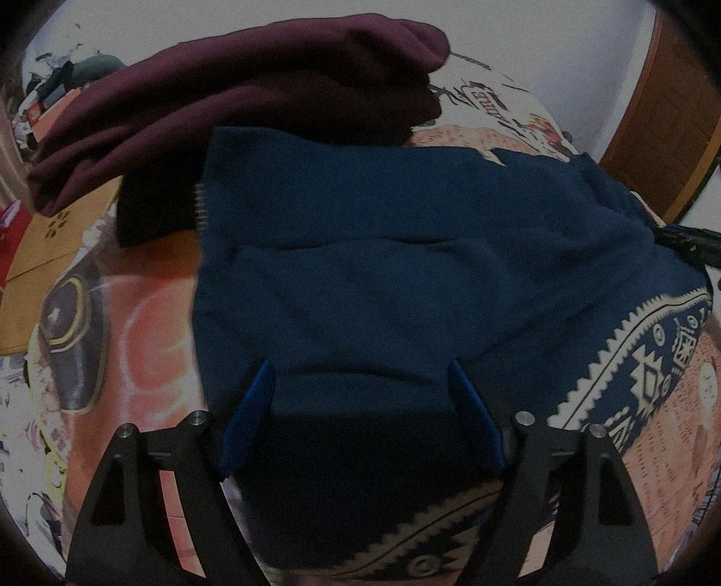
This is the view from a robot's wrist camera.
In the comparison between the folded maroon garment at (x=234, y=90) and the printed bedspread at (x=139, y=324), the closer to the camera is the folded maroon garment.
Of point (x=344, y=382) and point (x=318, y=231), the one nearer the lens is point (x=344, y=382).
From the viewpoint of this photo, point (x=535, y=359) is 13.0 cm away.
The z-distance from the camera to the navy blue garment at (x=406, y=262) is 14.1 cm.
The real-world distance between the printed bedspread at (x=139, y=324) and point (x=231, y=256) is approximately 8.3 cm.
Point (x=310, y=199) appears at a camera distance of 14.0 cm.
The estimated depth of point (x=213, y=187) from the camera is 12.4 cm.
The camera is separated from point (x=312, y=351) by 12.3 cm.
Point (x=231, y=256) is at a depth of 13.8 cm.
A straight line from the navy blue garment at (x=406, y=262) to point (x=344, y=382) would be 6.7 cm long.
